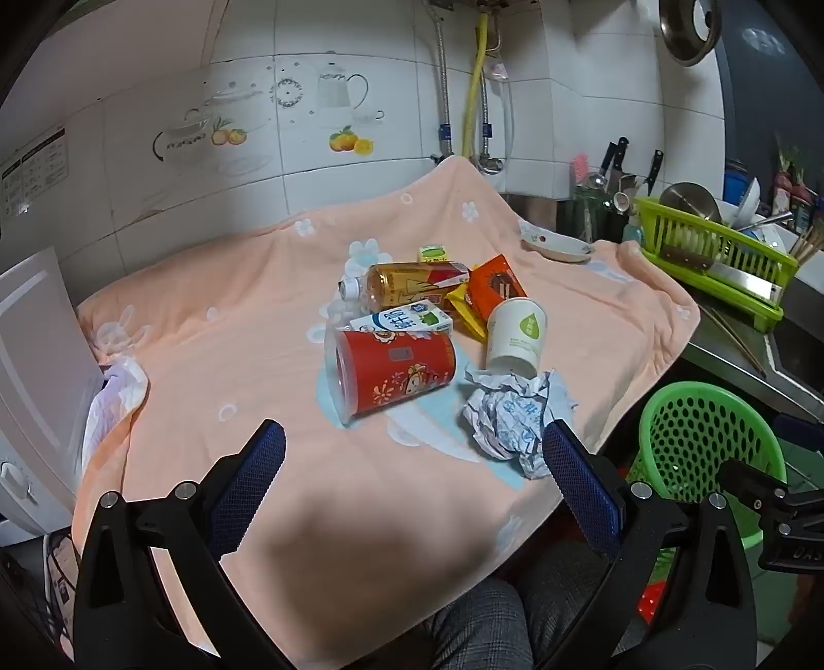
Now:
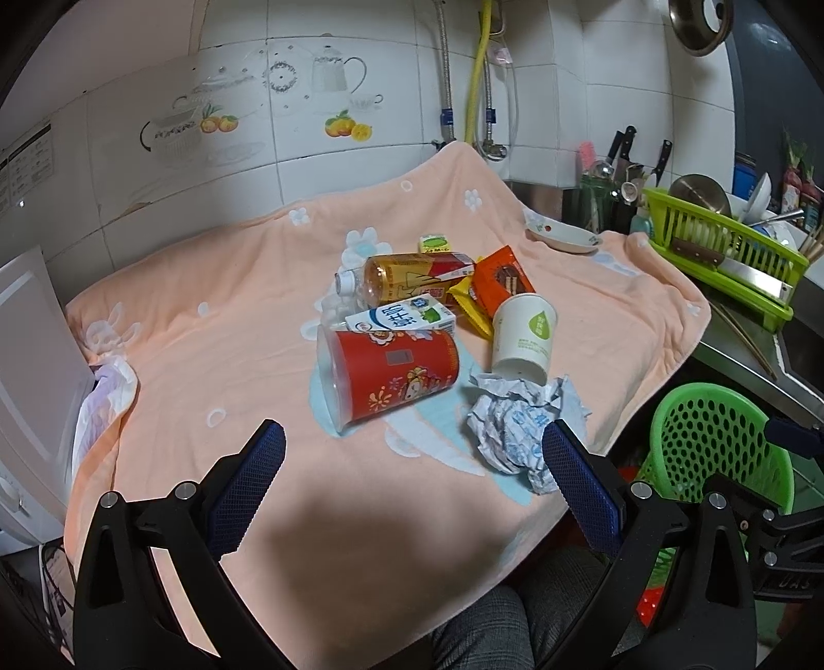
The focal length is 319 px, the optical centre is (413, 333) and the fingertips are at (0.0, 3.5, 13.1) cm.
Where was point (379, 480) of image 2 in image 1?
[382, 468]
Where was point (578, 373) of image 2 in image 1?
[571, 373]
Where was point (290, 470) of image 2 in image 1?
[297, 462]
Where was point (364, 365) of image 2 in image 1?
[368, 361]
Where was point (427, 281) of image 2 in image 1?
[426, 287]
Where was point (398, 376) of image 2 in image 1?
[399, 371]
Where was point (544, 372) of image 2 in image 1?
[534, 368]
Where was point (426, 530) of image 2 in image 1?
[425, 516]
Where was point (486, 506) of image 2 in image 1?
[482, 492]
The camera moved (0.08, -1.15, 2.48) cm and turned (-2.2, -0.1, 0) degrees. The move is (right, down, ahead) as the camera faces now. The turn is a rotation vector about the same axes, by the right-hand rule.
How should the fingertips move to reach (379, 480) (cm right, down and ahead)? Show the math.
Match in image 1: (382, 468)
Lens distortion: too large to triangulate
Estimated depth ≈ 22.3 cm
Right of the camera ≈ -2.6 cm
Down from the camera ≈ 11.2 cm
Offset = (right, down, depth) − fingertips = (-2.6, 11.2, 22.3) − (0.0, 3.5, 13.1) = (-2.6, 7.7, 9.2) cm
Would the fingertips close on that exact spot? no
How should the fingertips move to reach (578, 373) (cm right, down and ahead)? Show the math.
Match in image 1: (571, 373)
Lens distortion: too large to triangulate
Estimated depth ≈ 30.6 cm
Right of the camera ≈ 17.5 cm
Down from the camera ≈ 4.3 cm
Offset = (right, down, depth) − fingertips = (17.5, 4.3, 30.6) − (0.0, 3.5, 13.1) = (17.5, 0.8, 17.5) cm
Would the fingertips close on that exact spot? no
